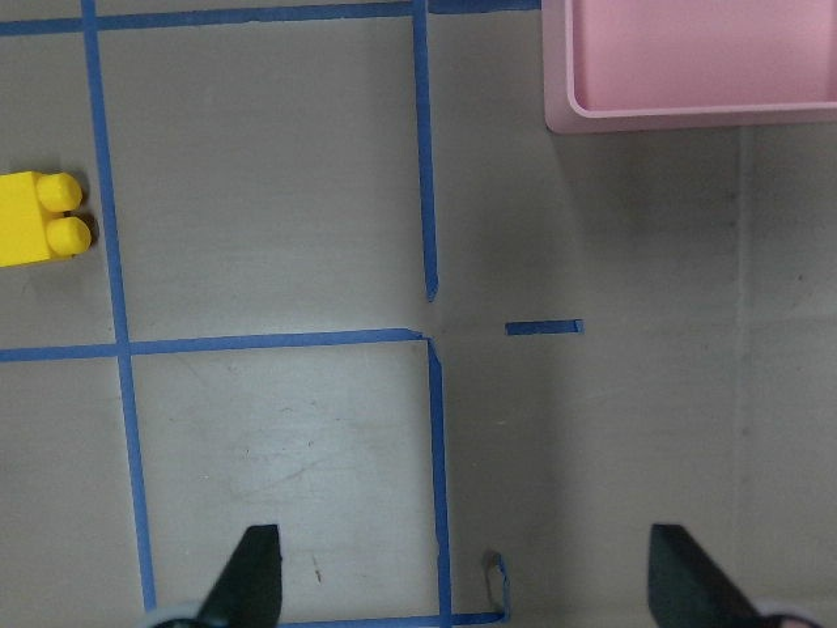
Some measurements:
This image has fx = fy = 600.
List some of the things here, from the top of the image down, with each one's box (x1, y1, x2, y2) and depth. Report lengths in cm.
- pink plastic tray: [541, 0, 837, 133]; 44.5 cm
- yellow toy block: [0, 171, 92, 267]; 42.7 cm

